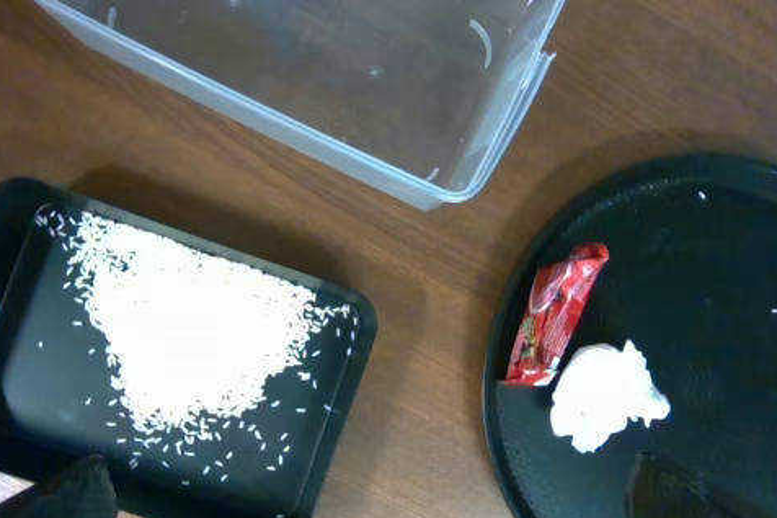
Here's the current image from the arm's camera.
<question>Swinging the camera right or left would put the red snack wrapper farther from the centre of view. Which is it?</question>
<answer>Left</answer>
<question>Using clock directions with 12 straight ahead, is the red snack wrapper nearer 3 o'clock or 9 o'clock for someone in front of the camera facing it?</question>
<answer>9 o'clock</answer>
